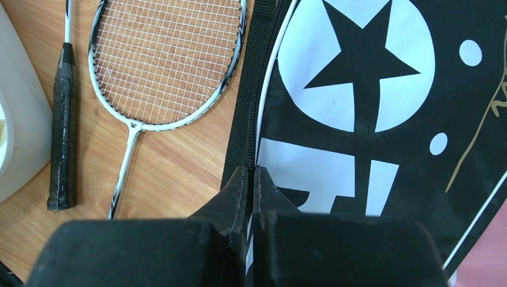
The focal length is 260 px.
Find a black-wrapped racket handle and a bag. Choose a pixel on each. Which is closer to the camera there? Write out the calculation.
Black-wrapped racket handle: pixel (66, 100), depth ≈ 31.6 cm
Bag: pixel (370, 121), depth ≈ 19.4 cm
Comparison: 19.4 < 31.6
Closer: bag
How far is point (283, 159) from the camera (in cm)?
17.7
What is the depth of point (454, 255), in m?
0.213
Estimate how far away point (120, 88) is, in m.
0.319
